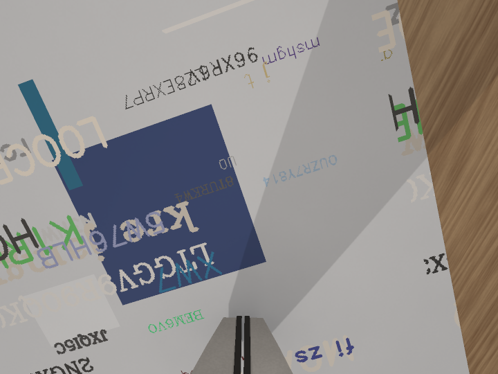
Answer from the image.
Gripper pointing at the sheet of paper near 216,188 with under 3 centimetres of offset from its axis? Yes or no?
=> No.
